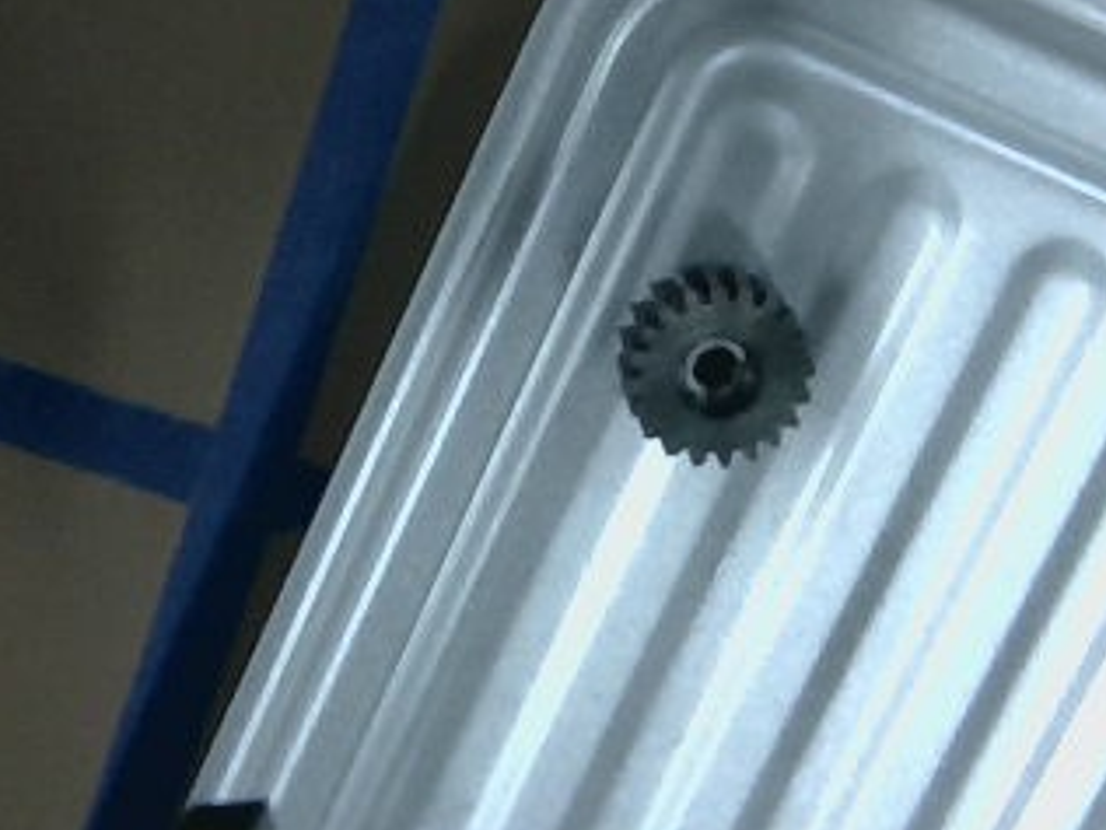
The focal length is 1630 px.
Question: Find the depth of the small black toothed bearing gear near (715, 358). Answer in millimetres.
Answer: About 189 mm

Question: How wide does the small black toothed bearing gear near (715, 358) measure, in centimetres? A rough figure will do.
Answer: About 2 cm

